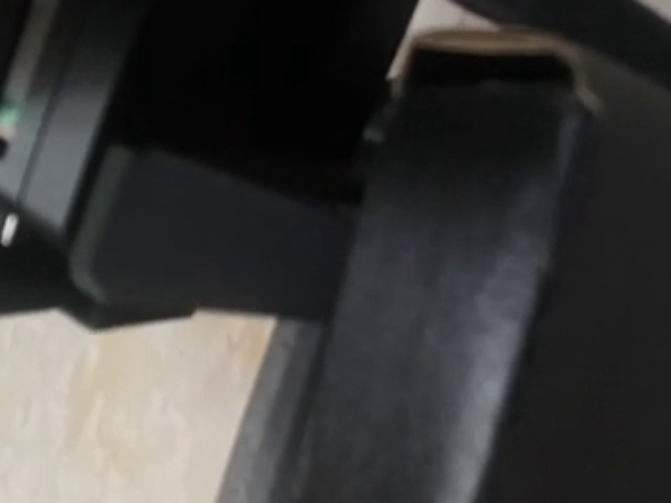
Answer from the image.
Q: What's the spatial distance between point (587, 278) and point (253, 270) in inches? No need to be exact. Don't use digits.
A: Two inches.
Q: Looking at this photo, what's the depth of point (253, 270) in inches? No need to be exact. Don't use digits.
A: Four inches.
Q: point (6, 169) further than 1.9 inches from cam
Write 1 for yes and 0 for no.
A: 1
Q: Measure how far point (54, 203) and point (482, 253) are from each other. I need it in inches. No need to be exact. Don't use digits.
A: Two inches.
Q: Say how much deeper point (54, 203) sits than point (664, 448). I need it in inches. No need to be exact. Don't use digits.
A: One inch.
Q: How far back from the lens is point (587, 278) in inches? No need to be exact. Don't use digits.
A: Three inches.
